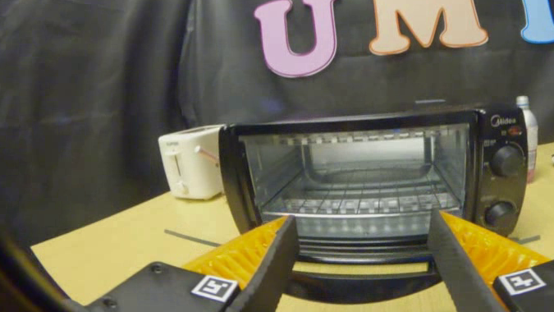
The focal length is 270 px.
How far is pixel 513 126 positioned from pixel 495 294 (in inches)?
8.83

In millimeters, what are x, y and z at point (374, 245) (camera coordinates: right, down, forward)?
(106, 127, 292)

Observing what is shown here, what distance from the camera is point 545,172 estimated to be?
0.367m

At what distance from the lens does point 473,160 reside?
0.218m

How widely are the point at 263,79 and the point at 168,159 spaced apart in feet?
1.454

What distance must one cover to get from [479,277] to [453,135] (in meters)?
0.260

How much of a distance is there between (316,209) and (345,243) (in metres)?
0.073

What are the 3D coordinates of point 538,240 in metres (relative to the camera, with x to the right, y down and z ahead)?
(0.317, 0.156, 0.211)

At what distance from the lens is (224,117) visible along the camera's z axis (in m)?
0.945

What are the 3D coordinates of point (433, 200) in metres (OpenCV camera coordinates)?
(0.201, 0.076, 0.310)

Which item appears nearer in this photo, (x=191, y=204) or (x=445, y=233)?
(x=445, y=233)

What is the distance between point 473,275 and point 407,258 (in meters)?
0.229

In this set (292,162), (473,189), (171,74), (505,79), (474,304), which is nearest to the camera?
(474,304)

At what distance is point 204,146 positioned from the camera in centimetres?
58.1

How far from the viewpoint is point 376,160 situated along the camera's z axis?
1.523 feet

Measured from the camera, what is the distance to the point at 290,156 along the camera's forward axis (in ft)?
1.406

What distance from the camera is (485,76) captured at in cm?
54.3

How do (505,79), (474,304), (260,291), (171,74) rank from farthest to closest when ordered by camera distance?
(171,74) > (505,79) > (260,291) > (474,304)

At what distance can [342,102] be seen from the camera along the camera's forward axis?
0.747 m

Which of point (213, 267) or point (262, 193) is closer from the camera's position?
point (213, 267)

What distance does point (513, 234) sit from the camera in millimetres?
252

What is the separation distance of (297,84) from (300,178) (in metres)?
0.444

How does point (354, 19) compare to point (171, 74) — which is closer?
point (354, 19)
